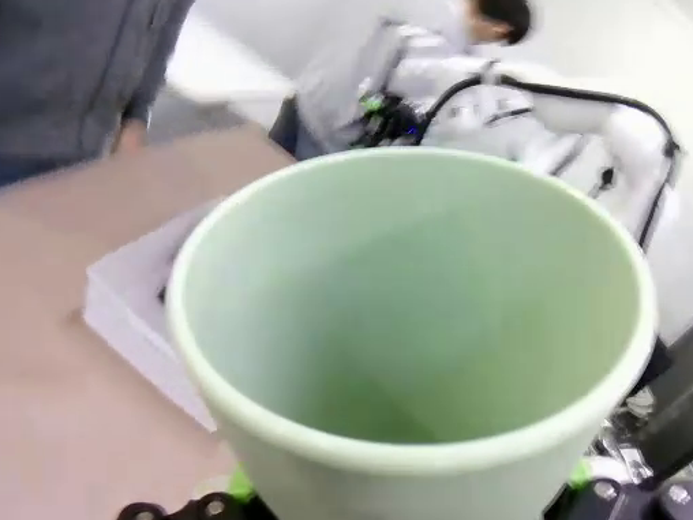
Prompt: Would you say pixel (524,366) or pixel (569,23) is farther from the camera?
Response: pixel (569,23)

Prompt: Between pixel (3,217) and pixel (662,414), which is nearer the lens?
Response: pixel (3,217)

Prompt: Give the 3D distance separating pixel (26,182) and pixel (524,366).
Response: 0.747 metres

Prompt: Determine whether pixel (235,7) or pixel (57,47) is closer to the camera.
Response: pixel (57,47)

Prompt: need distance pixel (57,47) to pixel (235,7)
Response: 2.361 metres

